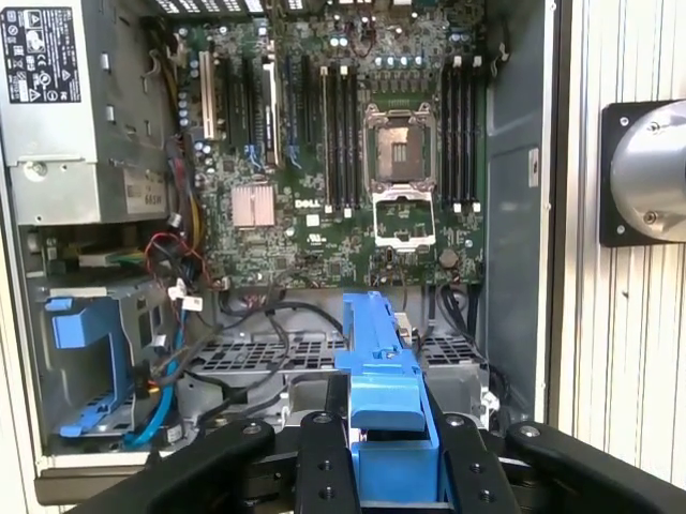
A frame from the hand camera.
the surface at x=127, y=425 depth from viewpoint: 14.0in
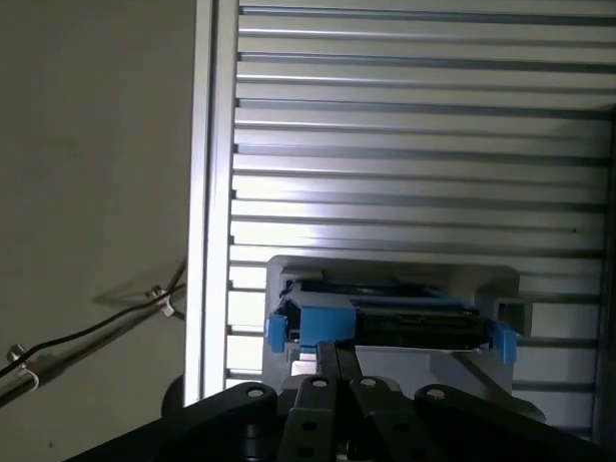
the surface at x=565, y=201 depth from viewpoint: 13.4in
